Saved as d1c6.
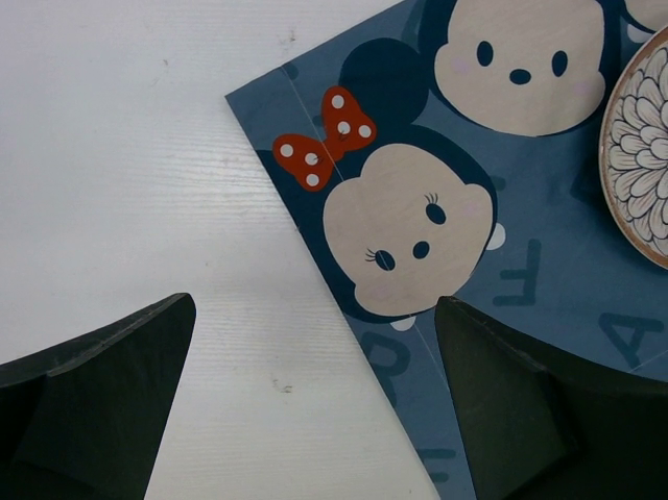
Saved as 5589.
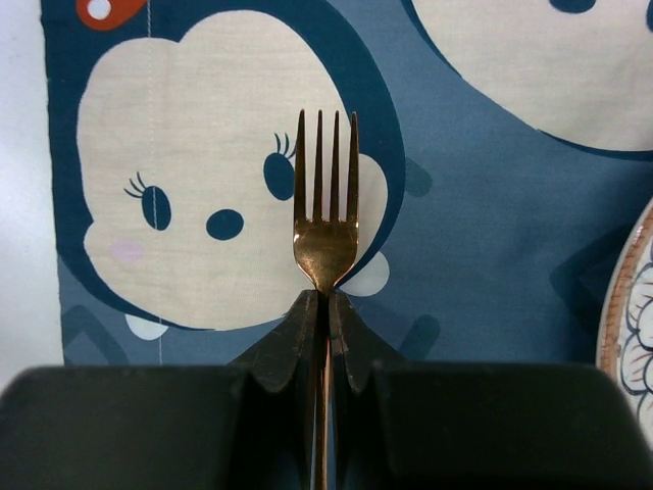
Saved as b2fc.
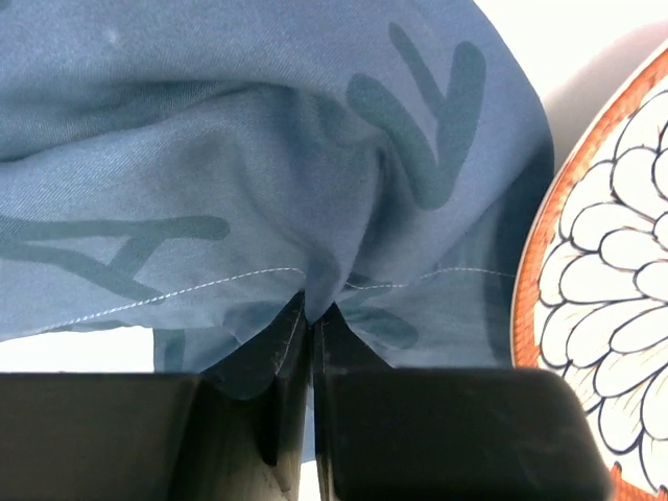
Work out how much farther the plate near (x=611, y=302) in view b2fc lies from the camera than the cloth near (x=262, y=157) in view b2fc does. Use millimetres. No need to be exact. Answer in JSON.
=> {"estimate_mm": 43}
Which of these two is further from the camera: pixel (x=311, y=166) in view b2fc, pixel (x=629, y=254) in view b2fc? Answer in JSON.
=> {"estimate": "pixel (x=629, y=254) in view b2fc"}
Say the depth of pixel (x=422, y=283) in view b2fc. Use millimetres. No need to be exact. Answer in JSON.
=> {"estimate_mm": 146}
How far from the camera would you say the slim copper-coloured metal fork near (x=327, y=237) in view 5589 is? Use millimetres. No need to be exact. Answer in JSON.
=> {"estimate_mm": 144}
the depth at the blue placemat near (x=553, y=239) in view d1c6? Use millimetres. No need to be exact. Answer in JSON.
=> {"estimate_mm": 334}
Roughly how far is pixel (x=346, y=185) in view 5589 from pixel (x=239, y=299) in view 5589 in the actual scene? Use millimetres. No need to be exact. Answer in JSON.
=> {"estimate_mm": 67}
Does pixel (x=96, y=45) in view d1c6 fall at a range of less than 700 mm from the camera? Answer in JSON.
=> {"estimate": true}
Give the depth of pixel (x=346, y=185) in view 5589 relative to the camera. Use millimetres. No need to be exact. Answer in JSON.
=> {"estimate_mm": 157}
